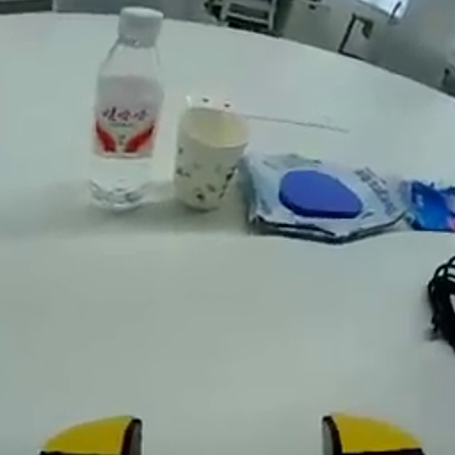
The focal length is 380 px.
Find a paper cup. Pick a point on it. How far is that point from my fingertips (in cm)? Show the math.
Where the fingertips would meet: at (225, 401), depth: about 12.4 cm
Paper cup: at (212, 134), depth: about 31.1 cm
Ahead = object depth - fingertip depth = 31.1 - 12.4 = 18.7 cm
Right of the fingertips: about -1.5 cm
Down from the fingertips: about -15.5 cm
Straight-line distance = sqrt(ahead^2 + right^2 + down^2) = sqrt(18.7^2 + (-1.5)^2 + (-15.5)^2) = 24.3 cm
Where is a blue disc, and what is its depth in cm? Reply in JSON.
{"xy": [311, 192], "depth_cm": 41.5}
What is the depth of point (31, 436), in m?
0.183
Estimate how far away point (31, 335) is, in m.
0.228
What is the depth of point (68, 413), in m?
0.202
